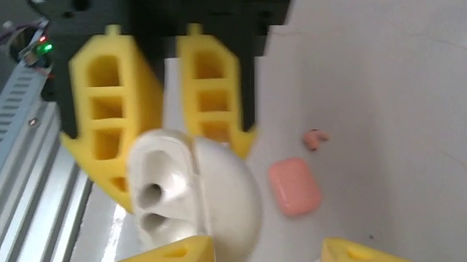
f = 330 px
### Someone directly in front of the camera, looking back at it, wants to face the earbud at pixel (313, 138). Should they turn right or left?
Left.

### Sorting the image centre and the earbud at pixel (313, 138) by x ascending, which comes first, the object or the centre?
The centre.

